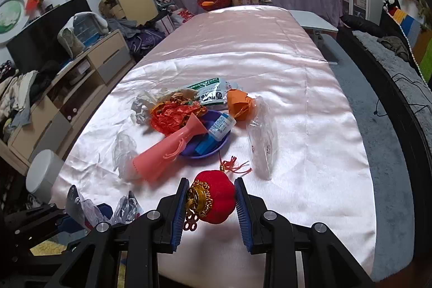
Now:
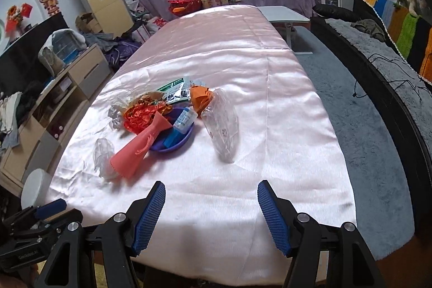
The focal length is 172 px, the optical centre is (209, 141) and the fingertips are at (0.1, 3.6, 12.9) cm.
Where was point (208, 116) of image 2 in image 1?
[256, 129]
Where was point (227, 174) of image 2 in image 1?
[264, 192]
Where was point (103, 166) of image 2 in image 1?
[124, 167]
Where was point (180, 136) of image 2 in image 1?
[215, 144]
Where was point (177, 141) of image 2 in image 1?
[212, 149]
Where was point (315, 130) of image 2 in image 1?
[350, 154]
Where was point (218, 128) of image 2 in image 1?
[264, 143]
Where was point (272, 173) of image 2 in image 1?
[308, 196]
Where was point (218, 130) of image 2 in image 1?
[263, 145]
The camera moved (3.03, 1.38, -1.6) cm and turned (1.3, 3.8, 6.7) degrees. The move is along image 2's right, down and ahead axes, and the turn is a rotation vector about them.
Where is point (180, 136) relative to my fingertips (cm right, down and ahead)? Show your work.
Same point in image 1: (215, 144)
Lens distortion: small
With the camera's turn undone = (215, 144) rotated by (-1.3, -3.8, -6.7) degrees = (204, 148)
Parallax in x = 204 − 180 = 24 px
Pixels from centre = 204 − 209 = -5 px
Depth = (focal length × move right − pixels from centre × move ahead) / parallax = (172 × 3.03 − (-5) × (-1.6)) / 24 = (521.16 − 8) / 24 = 513.16 / 24 = 21.4 cm
Right of the camera = (x − centre x) × depth / focal length = (180 − 209) × 21.4 / 172 = -3.6 cm
Down from the camera = (y − centre y) × depth / focal length = (136 − 141) × 21.4 / 172 = -0.6 cm
From the fingertips = (right, down, depth) − fingertips = (-3.6, -0.6, 21.4) − (0.1, 3.6, 12.9) = (-3.7, -4.2, 8.5) cm
Is that point where the fingertips would close? no
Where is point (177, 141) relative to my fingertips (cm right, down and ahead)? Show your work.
Same point in image 1: (212, 149)
Lens distortion: small
With the camera's turn undone = (212, 149) rotated by (-1.3, -3.8, -6.7) degrees = (202, 153)
Parallax in x = 202 − 177 = 25 px
Pixels from centre = 202 − 209 = -7 px
Depth = (focal length × move right − pixels from centre × move ahead) / parallax = (172 × 3.03 − (-7) × (-1.6)) / 25 = (521.16 − 11.2) / 25 = 509.96 / 25 = 20.4 cm
Right of the camera = (x − centre x) × depth / focal length = (177 − 209) × 20.4 / 172 = -3.8 cm
Down from the camera = (y − centre y) × depth / focal length = (141 − 141) × 20.4 / 172 = 0.0 cm
From the fingertips = (right, down, depth) − fingertips = (-3.8, 0.0, 20.4) − (0.1, 3.6, 12.9) = (-3.9, -3.6, 7.5) cm
Is that point where the fingertips would close? no
